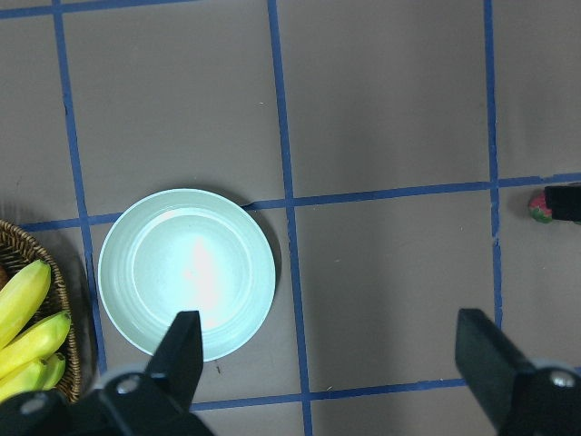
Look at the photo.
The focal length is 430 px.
### How far laterally do the gripper fingers have to travel to be aligned with the plate seen at [184, 250]?
149 millimeters left

### Distance the end effector must still advance to come level with the plate seen at [184, 250]?
320 millimeters

